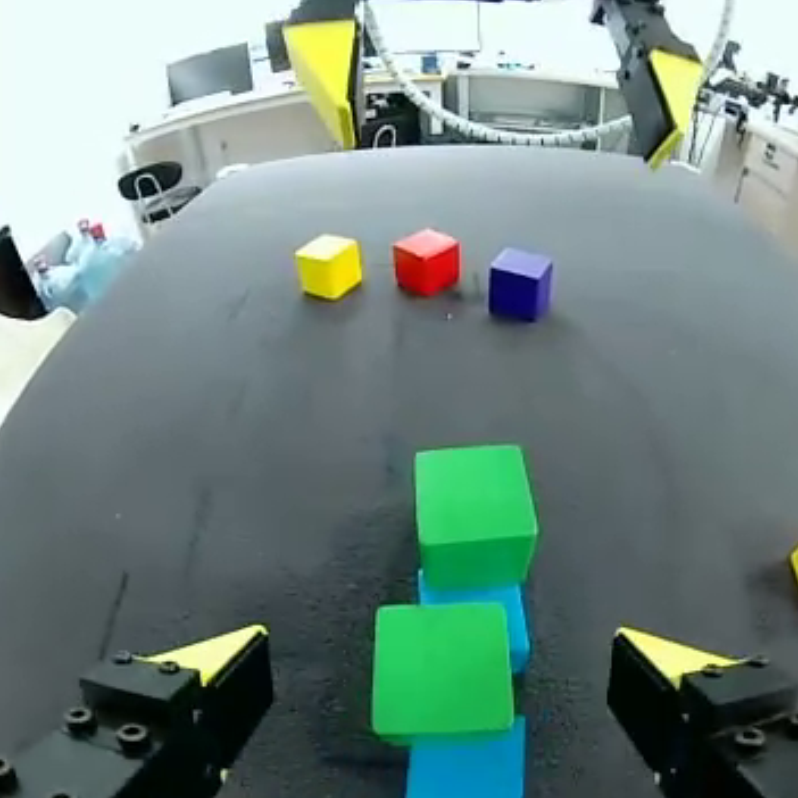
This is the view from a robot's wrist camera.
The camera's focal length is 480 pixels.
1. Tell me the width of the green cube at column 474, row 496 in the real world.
3.1 cm
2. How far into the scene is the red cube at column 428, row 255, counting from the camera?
27.4 cm
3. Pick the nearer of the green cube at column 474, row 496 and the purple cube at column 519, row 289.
the green cube
